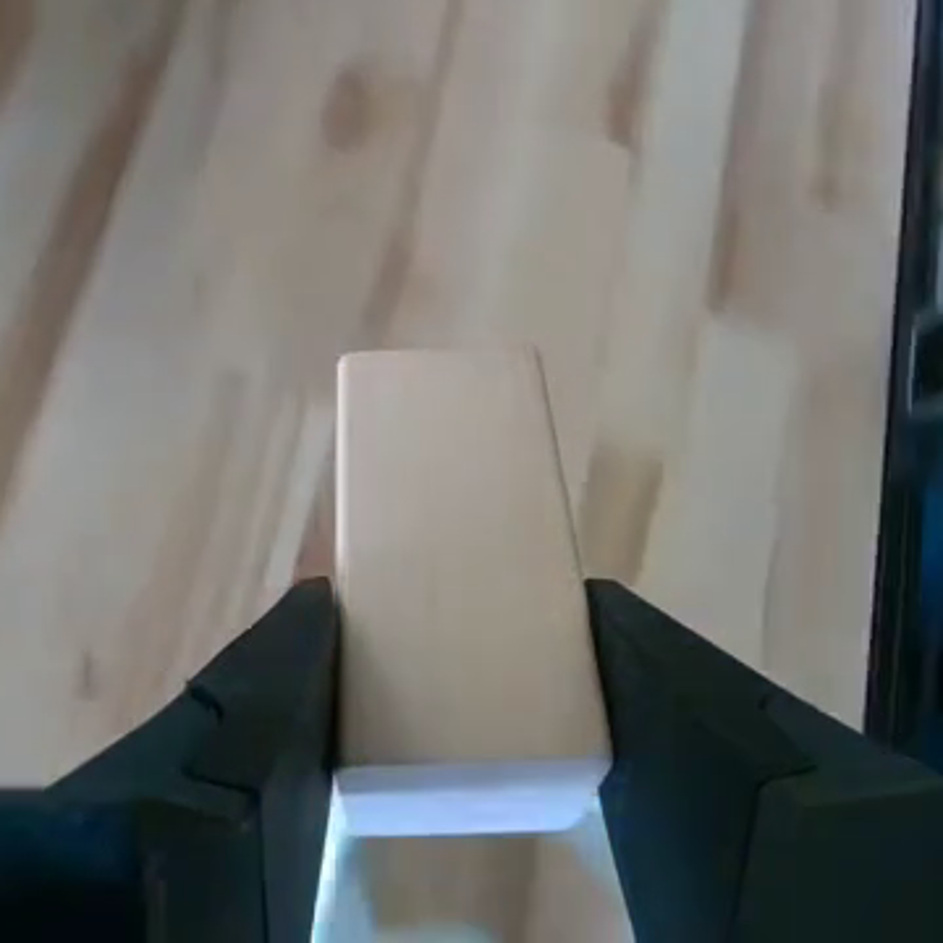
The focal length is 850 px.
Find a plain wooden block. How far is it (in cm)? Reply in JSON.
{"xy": [472, 705], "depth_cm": 9.0}
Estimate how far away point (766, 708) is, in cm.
7.3
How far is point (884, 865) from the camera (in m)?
0.050
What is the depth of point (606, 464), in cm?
31.3
